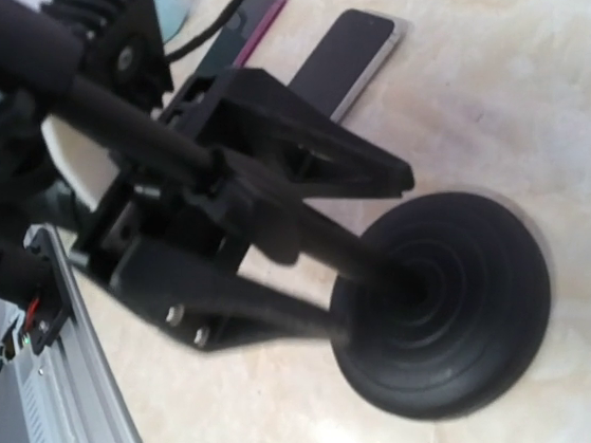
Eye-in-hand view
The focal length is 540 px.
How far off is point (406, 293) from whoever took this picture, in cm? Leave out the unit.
23.0
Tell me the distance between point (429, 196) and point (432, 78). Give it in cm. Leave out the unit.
9.2
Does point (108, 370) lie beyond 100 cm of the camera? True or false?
False
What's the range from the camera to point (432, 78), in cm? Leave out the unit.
31.7
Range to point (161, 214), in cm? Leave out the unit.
19.7
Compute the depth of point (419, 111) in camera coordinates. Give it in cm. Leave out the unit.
31.4
